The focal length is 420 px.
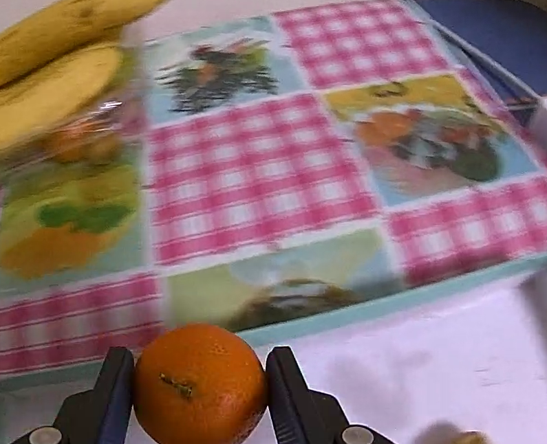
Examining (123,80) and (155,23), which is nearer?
(123,80)

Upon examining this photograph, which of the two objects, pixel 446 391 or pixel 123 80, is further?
pixel 123 80

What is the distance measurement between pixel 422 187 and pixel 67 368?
20.4 cm

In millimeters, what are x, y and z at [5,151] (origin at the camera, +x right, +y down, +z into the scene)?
(-161, -47, 219)

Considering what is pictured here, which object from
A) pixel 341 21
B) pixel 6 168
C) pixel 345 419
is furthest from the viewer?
pixel 341 21

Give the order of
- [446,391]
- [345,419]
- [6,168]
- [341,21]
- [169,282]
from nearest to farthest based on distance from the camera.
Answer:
[345,419]
[446,391]
[169,282]
[6,168]
[341,21]

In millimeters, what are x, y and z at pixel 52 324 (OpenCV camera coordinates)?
(-118, 55, 200)

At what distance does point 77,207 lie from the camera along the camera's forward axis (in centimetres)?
24.6

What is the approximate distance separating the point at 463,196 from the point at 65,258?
231mm

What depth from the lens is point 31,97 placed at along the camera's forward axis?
22.3 centimetres

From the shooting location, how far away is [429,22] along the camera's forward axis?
334 mm

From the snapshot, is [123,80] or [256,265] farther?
[123,80]

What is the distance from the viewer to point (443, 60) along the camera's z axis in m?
0.31

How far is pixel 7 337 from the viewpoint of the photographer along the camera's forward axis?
0.20m

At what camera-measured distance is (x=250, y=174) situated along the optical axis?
245 mm

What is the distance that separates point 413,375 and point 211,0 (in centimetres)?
33.4

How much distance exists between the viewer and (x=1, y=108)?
8.61 inches

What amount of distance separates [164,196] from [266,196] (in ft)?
0.20

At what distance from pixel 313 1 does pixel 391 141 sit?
7.61 inches

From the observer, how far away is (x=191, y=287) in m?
0.21

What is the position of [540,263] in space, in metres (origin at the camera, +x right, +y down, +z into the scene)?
(0.135, 0.018, 0.179)

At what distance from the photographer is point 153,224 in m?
0.23

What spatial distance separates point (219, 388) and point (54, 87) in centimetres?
21.9
